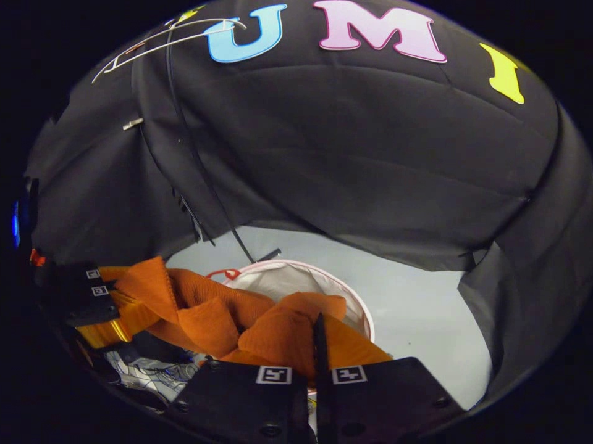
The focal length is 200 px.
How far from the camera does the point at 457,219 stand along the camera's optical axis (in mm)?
618

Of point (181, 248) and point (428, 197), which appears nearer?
point (428, 197)

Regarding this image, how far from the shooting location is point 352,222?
85.7 cm

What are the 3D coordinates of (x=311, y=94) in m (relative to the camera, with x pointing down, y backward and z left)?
(-0.417, -0.456, -0.034)

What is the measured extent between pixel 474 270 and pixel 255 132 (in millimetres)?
1308

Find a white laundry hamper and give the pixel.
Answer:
[289, 280]

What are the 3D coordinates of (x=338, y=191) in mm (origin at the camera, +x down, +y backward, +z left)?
(-134, -739, -159)

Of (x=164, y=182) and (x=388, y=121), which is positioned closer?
(x=388, y=121)

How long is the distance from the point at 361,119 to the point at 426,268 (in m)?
0.959

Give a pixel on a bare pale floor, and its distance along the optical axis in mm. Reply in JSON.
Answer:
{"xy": [425, 301], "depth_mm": 827}

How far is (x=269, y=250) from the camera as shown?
1.120 metres

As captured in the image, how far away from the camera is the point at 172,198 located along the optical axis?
3.032 ft

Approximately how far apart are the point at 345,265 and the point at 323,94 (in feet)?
3.084

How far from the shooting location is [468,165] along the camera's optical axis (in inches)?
16.65

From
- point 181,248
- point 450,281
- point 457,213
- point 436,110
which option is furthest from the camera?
point 181,248

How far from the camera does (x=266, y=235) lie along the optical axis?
117.2 centimetres

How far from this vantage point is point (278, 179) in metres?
0.782

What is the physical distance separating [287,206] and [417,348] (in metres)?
1.077

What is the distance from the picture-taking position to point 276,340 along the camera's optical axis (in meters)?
0.094
